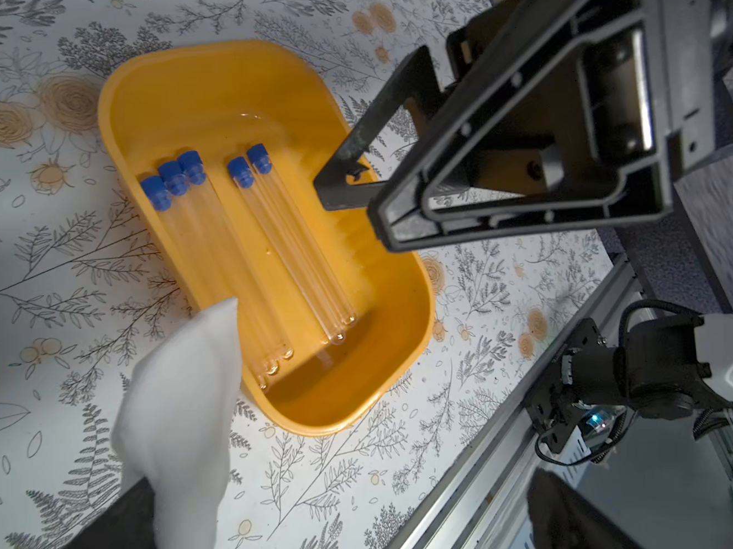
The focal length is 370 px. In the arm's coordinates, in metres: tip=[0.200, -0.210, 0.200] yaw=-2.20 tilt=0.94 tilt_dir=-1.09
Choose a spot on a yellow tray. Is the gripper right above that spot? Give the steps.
Yellow tray: at (210, 93)
Spot straight below the gripper: (198, 448)
Error right in the image ≈ -0.027 m (as if seen from straight overhead; perspective puts the point's pixel right of the landing spot)
Error up in the image ≈ 0.228 m
Image right, in the arm's axes = (cos(yaw), sin(yaw)) = (cos(-2.20), sin(-2.20)) = (-0.589, -0.808)
Image up, in the arm's axes = (-sin(yaw), cos(yaw)) = (0.808, -0.589)
Move = error right × image right + error up × image up = -0.027 × (-0.589, -0.808) + 0.228 × (0.808, -0.589) = (0.200, -0.112) m
Goal = tip + move = (0.200, -0.210) + (0.200, -0.112) = (0.400, -0.322) m
Distance to move = √(0.200² + (-0.112)²) = 0.229 m
Lined up (within 0.02 m)? 0.229 ≥ 0.02, so no
